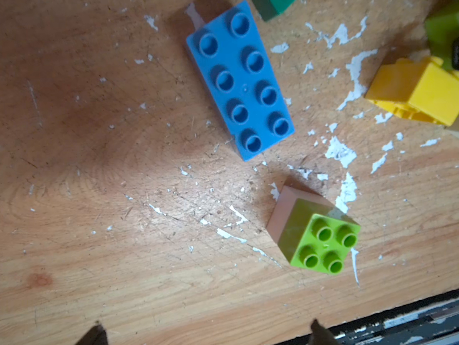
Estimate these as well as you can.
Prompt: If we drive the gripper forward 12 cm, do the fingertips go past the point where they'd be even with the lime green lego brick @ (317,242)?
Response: yep

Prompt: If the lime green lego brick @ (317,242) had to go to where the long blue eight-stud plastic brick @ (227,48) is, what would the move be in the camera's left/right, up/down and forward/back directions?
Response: left by 5.1 cm, up by 8.8 cm and back by 2.3 cm

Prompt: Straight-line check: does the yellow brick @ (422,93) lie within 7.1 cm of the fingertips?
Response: nope

